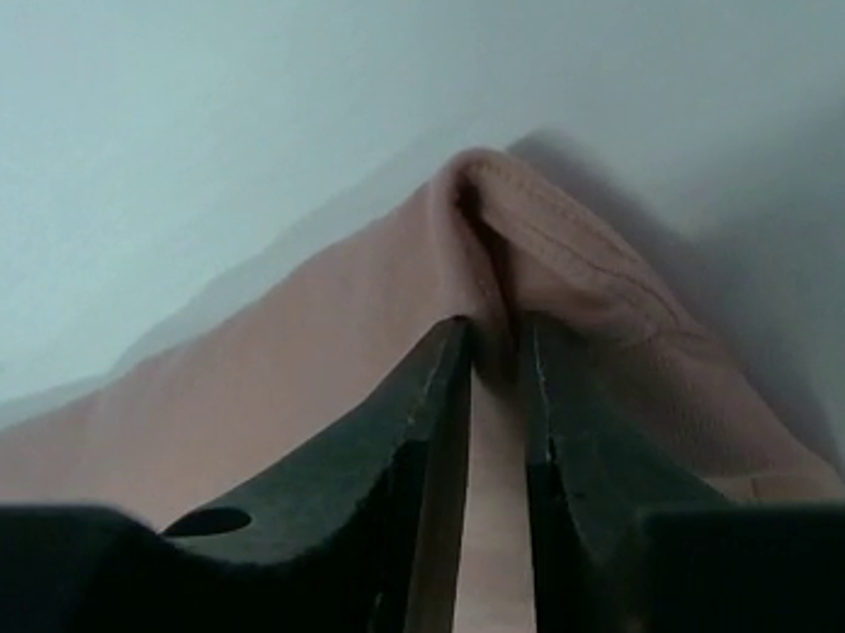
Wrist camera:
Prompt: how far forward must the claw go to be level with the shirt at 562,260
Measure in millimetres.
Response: about 12 mm

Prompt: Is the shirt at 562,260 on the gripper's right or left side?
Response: right

